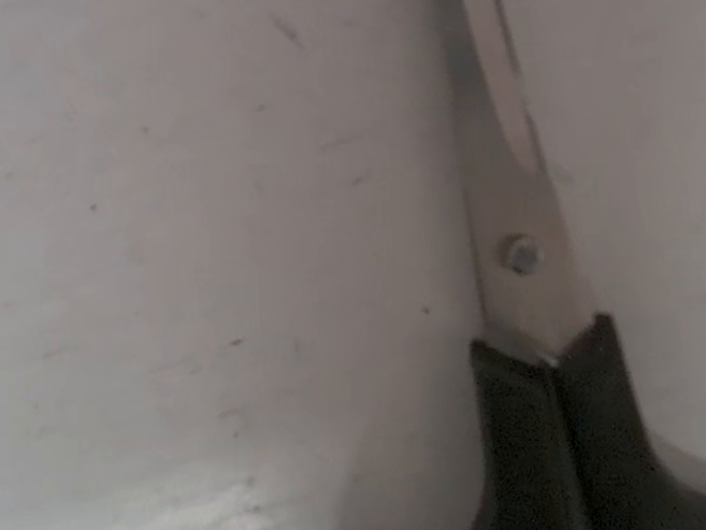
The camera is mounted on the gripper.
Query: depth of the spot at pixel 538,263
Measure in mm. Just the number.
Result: 89
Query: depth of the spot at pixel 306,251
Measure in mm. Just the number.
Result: 92
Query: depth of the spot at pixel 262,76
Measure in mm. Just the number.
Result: 87
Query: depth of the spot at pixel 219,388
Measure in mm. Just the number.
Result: 97
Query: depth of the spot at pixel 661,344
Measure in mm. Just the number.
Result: 93
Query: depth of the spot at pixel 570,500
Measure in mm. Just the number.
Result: 91
